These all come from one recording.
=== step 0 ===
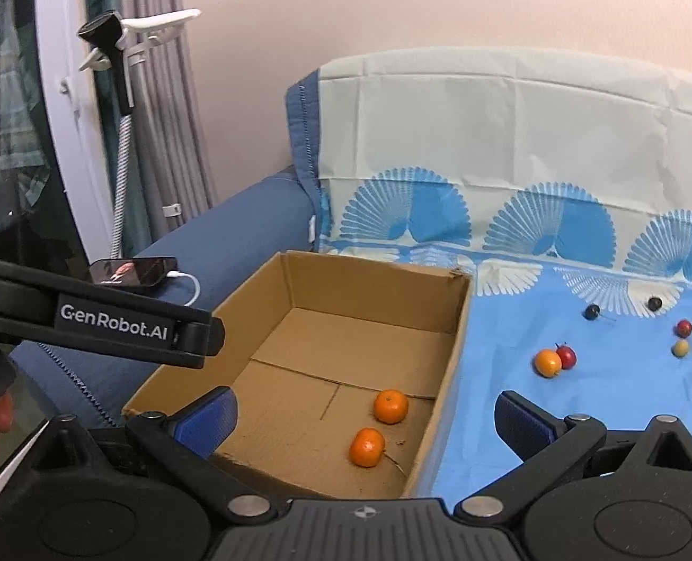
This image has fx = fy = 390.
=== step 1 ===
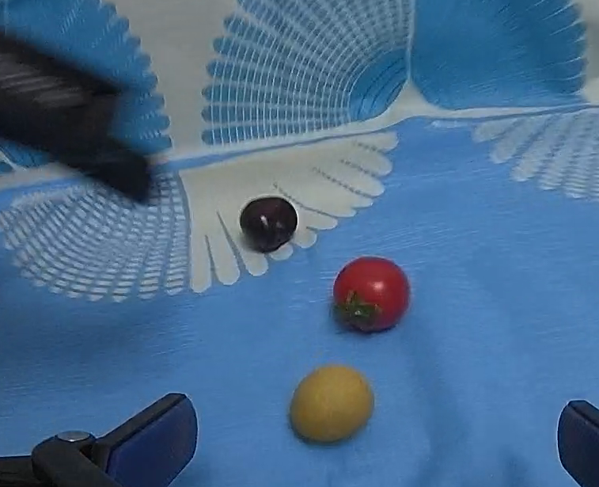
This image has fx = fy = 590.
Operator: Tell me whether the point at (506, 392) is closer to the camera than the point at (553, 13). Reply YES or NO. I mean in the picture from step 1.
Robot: YES
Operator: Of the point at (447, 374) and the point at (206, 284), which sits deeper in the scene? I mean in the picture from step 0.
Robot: the point at (206, 284)
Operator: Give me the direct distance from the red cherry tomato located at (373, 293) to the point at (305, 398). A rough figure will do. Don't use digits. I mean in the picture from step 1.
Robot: two inches
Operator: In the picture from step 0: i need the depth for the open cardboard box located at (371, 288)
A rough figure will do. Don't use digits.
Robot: twenty-two inches
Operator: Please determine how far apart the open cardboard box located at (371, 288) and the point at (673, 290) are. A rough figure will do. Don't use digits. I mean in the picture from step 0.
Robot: twenty-four inches
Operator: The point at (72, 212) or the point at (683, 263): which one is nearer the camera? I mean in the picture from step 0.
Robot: the point at (683, 263)
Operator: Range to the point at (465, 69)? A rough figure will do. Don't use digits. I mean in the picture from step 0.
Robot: twenty-six inches
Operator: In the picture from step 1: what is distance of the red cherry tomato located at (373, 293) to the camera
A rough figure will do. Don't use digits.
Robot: nine inches
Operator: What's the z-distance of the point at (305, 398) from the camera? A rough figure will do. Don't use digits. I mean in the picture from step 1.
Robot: eight inches
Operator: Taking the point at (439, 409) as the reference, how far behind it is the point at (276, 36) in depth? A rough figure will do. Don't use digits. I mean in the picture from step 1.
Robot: seven inches
